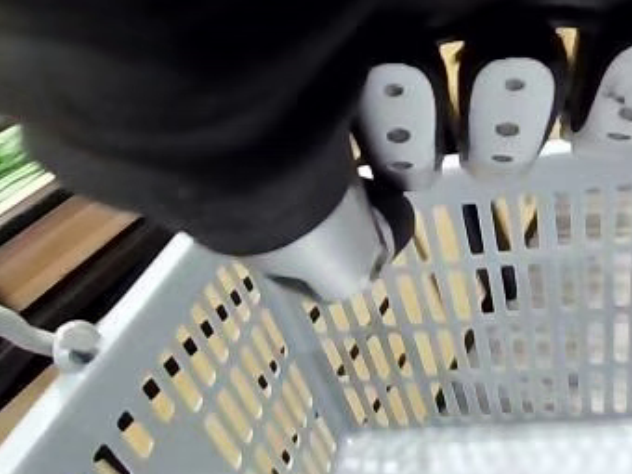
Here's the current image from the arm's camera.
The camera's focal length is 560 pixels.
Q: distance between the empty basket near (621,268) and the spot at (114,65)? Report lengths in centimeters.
29.2 cm
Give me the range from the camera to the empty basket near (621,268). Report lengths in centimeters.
28.3 cm
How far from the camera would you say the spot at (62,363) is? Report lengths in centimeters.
21.3 cm
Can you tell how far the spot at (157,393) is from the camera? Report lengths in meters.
0.250 m
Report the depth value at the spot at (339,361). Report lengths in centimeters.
37.1 cm
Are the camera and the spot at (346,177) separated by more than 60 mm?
Yes
